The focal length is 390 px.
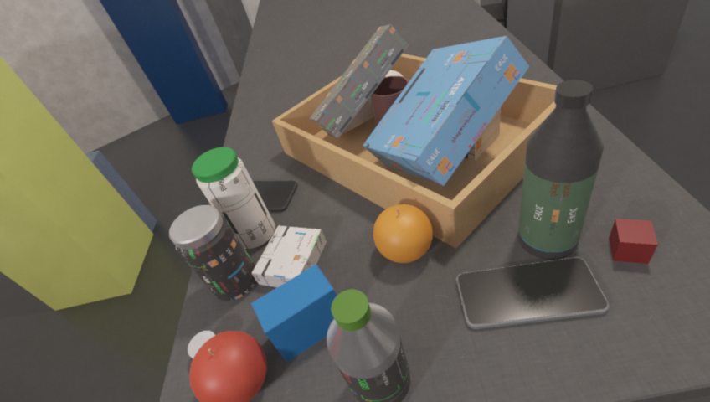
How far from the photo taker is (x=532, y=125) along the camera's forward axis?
55.0 centimetres

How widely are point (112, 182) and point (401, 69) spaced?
1.581 m

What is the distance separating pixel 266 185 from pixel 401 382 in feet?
1.417

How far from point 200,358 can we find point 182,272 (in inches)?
59.71

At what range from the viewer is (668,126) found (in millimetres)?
1778

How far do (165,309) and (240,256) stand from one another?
4.467 ft

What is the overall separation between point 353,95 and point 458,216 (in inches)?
11.14

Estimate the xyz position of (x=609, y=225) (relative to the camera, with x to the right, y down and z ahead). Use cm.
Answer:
(32.1, 3.1, 49.5)

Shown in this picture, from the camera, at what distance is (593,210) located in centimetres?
51.7

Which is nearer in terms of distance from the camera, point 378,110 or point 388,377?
point 388,377

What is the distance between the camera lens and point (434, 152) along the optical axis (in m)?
0.504

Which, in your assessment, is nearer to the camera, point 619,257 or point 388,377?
point 388,377

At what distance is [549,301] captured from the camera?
43.3 cm

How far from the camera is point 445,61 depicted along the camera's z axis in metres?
0.594

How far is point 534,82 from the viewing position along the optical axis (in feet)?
2.051

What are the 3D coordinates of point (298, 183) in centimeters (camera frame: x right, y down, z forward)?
(-10.0, -3.0, 69.2)

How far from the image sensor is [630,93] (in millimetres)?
2002

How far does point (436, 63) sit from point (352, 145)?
21.2 centimetres

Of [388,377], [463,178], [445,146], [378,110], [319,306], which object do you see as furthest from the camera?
[378,110]

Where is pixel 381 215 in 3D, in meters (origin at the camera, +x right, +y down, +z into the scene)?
(0.034, 0.019, 0.505)

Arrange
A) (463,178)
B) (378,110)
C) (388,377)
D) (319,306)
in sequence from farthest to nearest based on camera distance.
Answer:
(378,110), (463,178), (319,306), (388,377)

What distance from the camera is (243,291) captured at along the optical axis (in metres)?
0.529

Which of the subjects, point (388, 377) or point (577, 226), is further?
point (577, 226)
